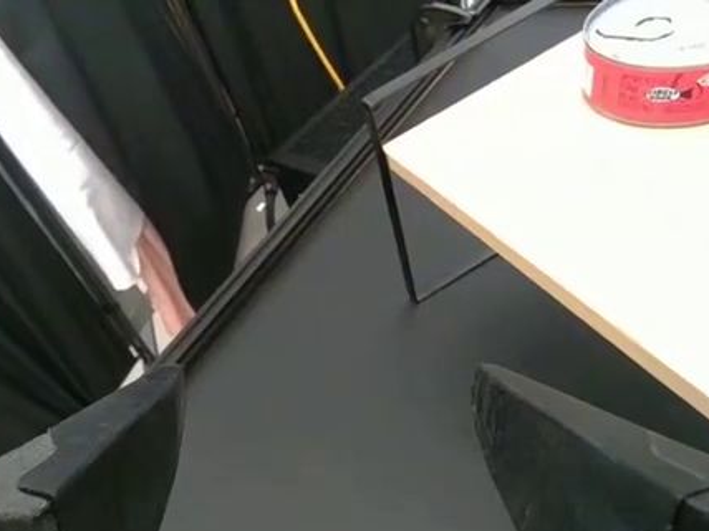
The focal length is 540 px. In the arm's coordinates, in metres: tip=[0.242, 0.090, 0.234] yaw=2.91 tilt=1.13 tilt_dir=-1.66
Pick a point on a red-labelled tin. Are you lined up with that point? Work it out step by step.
Red-labelled tin: at (688, 57)
Going straight down, the gripper lands: below the picture
Offset right in the picture: about 0.164 m
Offset up in the picture: about 0.179 m
Picture right, in the arm's axes = (cos(yaw), sin(yaw)) = (cos(2.91), sin(2.91)) = (-0.973, 0.230)
Picture up, in the arm's axes = (-sin(yaw), cos(yaw)) = (-0.230, -0.973)
Move = offset right * picture right + offset up * picture up = 0.164 * (-0.973, 0.230) + 0.179 * (-0.230, -0.973) = (-0.201, -0.136) m
Target = tip + move = (0.242, 0.090) + (-0.201, -0.136) = (0.041, -0.046) m
Distance to move = sqrt((-0.201)^2 + (-0.136)^2) = 0.243 m
Lined up (within 0.02 m)? 0.243 >= 0.02, so no
